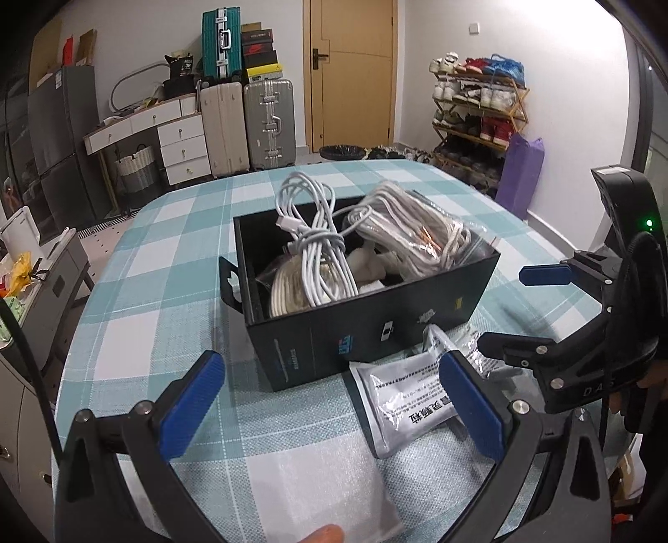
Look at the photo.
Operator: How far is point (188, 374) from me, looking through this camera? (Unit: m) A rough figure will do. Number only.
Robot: 0.08
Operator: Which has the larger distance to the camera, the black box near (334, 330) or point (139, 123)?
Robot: point (139, 123)
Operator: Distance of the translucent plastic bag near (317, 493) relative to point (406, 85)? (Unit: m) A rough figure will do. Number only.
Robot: 2.83
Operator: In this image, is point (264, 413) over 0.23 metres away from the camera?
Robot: No.
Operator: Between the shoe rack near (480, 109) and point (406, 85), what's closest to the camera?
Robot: shoe rack near (480, 109)
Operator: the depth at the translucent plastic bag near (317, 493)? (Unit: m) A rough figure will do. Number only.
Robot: 0.11
